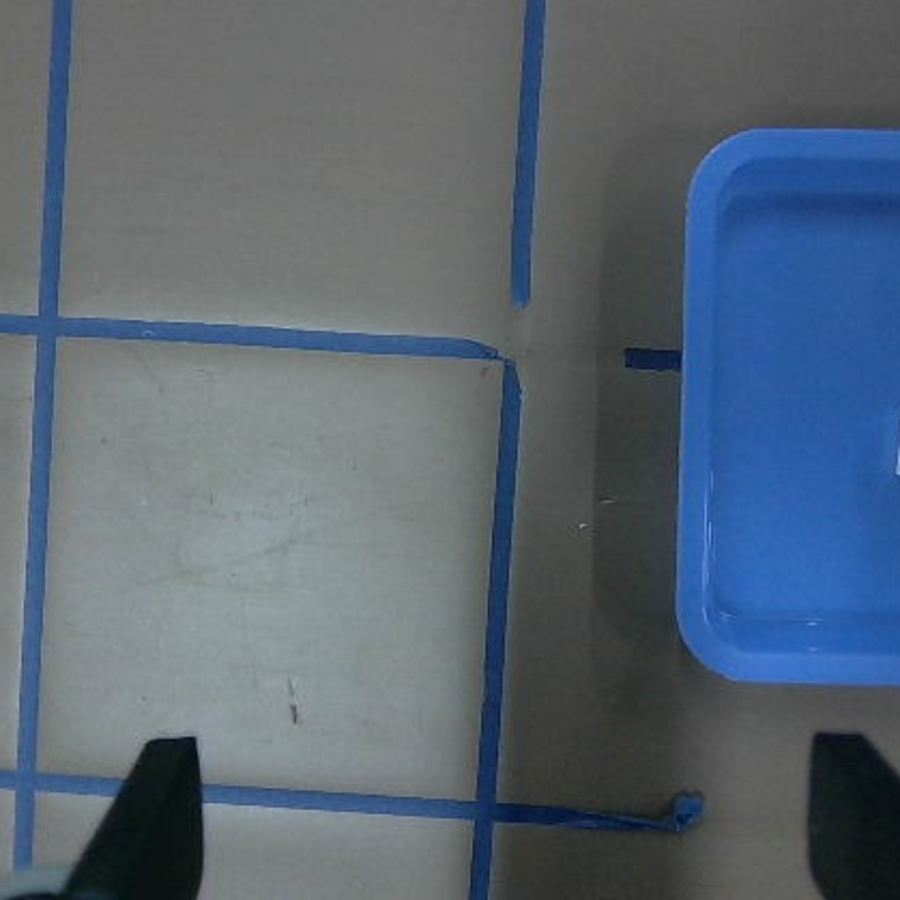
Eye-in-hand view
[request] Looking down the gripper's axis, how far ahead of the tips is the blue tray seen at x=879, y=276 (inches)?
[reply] 14.1
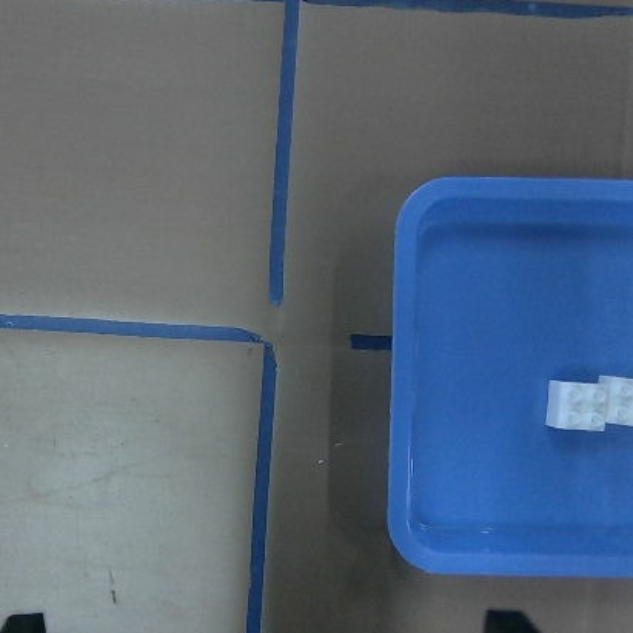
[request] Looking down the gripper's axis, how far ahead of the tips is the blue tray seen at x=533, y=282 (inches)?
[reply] 14.1
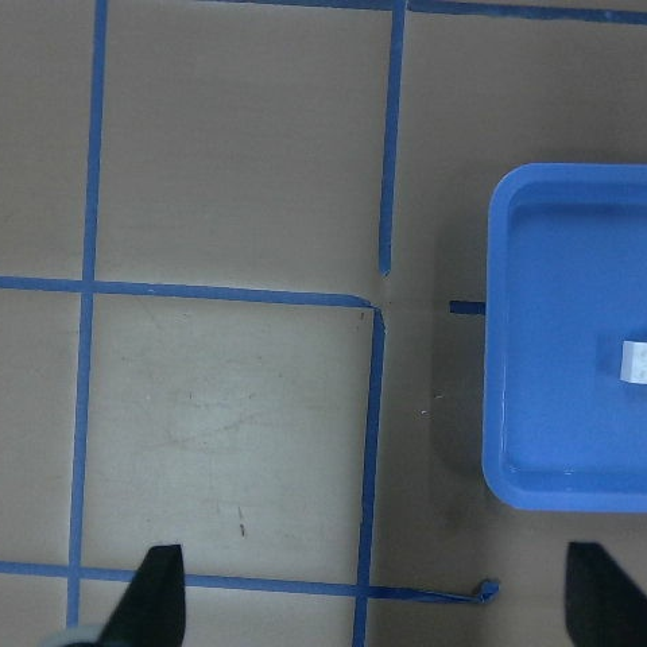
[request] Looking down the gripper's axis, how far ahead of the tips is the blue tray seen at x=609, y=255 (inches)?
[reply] 14.1
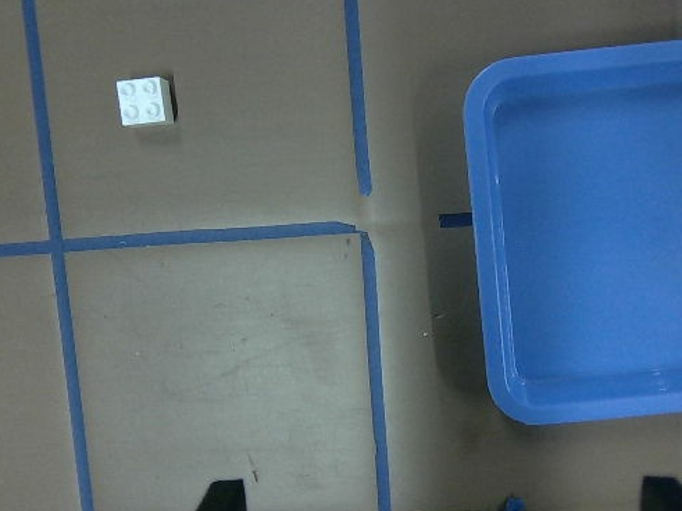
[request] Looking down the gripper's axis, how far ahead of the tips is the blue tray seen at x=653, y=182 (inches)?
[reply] 13.3
